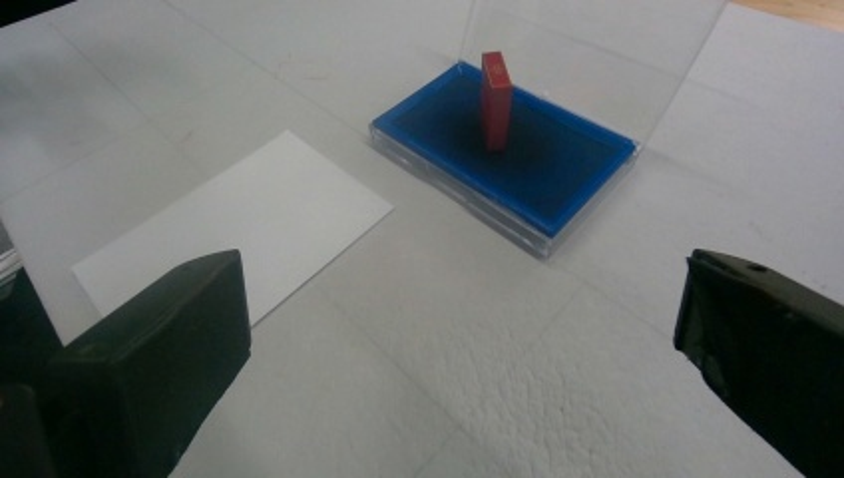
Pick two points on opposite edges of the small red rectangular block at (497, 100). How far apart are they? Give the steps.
Actual span ≈ 5.1 cm
Edges: (497, 52), (497, 150)
Apparent span = 150 - 52 = 98 px
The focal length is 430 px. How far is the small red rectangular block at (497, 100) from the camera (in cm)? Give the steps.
Distance from the camera = focal length * actual span / apparent span = 430 * 5.1 / 98 = 22.4 cm
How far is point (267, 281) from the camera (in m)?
0.225
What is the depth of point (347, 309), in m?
0.212
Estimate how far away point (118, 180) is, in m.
0.281
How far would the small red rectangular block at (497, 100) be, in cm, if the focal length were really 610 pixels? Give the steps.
Distance from the camera = focal length * actual span / apparent span = 610 * 5.1 / 98 = 31.7 cm
